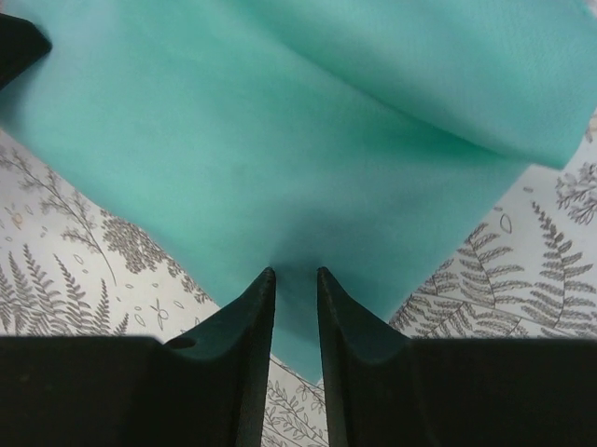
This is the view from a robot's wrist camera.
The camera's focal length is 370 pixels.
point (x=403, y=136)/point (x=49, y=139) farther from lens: point (x=49, y=139)
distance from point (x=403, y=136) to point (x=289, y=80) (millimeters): 48
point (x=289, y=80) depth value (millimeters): 140
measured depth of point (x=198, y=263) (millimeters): 169
